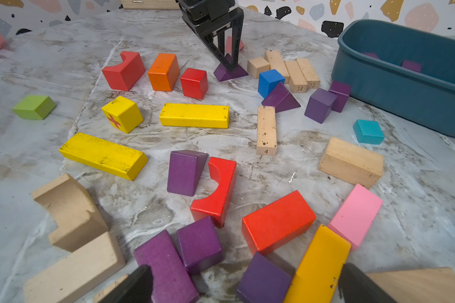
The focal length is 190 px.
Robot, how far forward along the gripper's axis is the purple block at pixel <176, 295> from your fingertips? 22 mm.
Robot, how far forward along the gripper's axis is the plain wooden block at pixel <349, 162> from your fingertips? 122 mm.
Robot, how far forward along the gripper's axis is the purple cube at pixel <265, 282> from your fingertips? 23 mm.
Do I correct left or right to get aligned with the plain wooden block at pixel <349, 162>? Right.
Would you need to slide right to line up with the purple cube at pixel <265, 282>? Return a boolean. True
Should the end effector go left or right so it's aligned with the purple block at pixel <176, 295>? Left.
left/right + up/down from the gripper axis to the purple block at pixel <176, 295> Left by 53 mm; down by 53 mm.
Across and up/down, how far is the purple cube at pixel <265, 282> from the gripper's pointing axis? Right by 12 mm; down by 40 mm.
